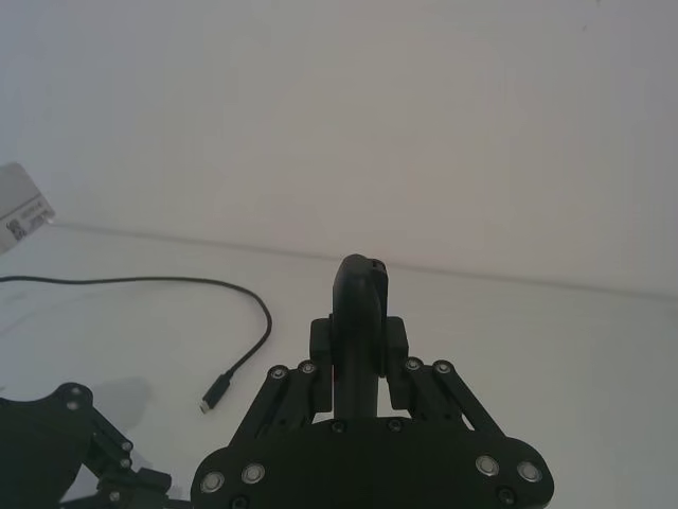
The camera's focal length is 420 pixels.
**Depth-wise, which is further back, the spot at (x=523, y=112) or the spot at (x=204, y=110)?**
the spot at (x=204, y=110)

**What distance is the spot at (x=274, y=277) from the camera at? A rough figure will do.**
49 cm

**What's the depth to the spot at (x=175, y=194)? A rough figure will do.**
61 cm

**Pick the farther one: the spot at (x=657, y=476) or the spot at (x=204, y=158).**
the spot at (x=204, y=158)

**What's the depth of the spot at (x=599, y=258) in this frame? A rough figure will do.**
52 cm

